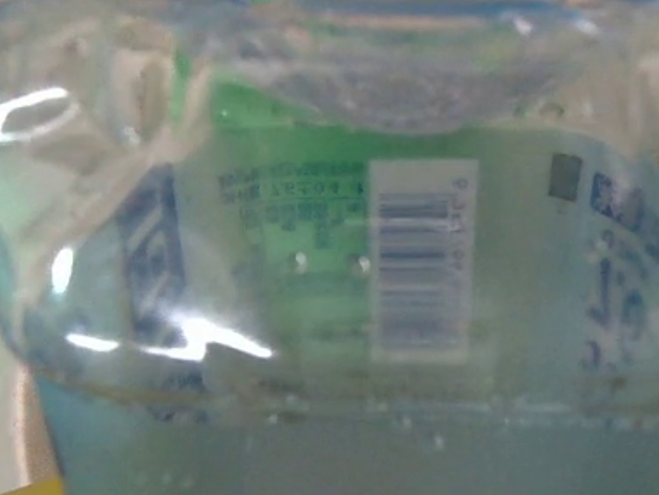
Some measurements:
I need to know: is the point at (194, 459) over 0.02 m from the camera? Yes or no?
Yes.
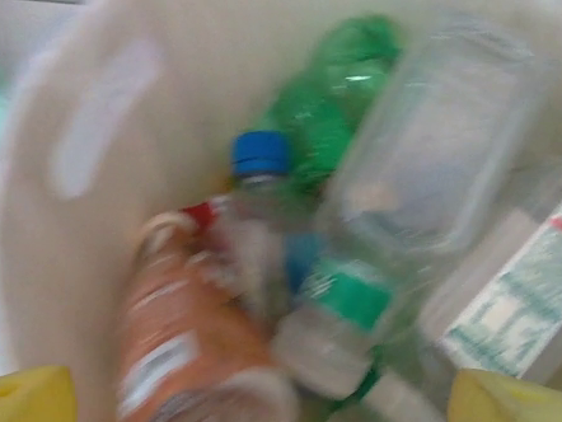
I need to know: is the point at (355, 308) over 0.1 m from the camera? Yes or no?
Yes.
